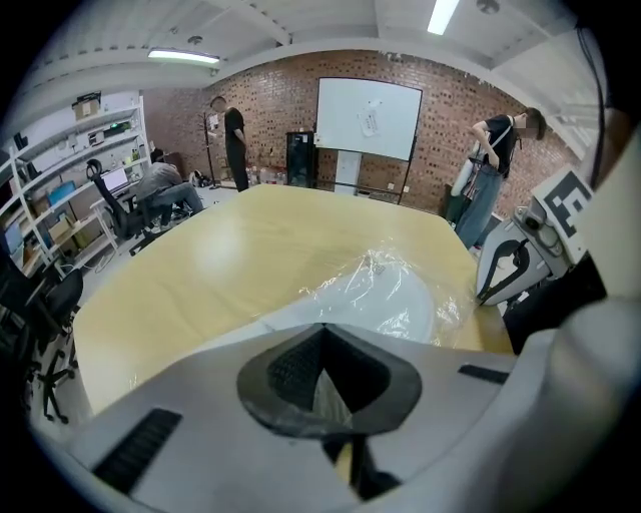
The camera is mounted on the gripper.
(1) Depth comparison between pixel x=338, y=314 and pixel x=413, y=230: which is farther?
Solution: pixel x=413, y=230
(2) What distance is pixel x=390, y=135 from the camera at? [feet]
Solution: 4.8
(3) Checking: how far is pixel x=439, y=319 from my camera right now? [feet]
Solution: 0.4
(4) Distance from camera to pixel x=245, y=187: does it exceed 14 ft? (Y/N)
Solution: N
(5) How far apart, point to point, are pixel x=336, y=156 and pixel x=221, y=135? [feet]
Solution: 8.7
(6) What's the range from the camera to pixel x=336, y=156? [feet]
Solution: 7.5
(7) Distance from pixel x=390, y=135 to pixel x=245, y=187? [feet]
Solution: 7.2
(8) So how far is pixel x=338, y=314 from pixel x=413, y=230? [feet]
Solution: 0.8
